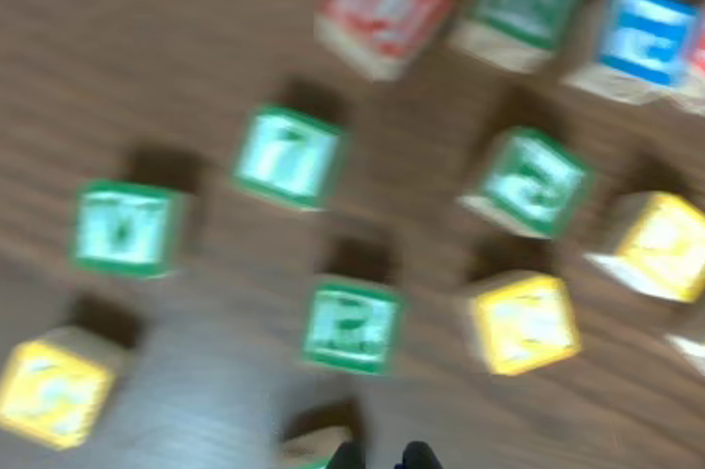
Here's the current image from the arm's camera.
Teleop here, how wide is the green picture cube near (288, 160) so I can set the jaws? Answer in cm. 3.1 centimeters
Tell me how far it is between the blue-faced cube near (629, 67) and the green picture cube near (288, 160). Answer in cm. 12.5 centimeters
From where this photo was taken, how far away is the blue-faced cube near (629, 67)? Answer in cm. 21.3 centimeters
